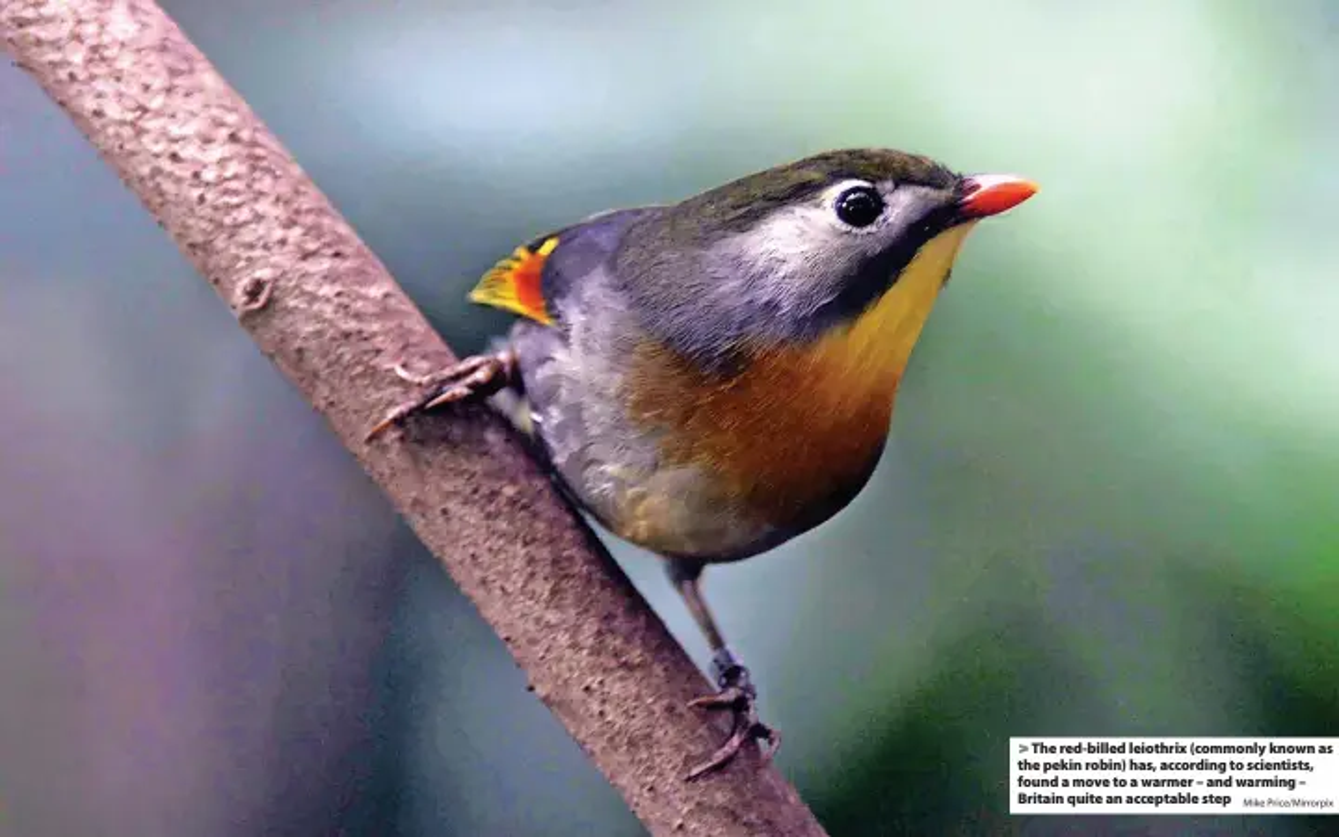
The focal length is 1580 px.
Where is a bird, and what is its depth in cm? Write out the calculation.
Position in the image: (726, 361)
Edges: (570, 495), (943, 166)
Apparent size = sqrt((943 - 570)^2 + (495 - 166)^2) = 497 px
Physical size: about 4.9 cm
Distance = focal length * physical size / apparent size = 1580 * 4.9 / 497 = 15.6 cm
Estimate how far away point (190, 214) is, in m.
0.154
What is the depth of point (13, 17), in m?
0.154
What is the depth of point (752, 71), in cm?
18.1
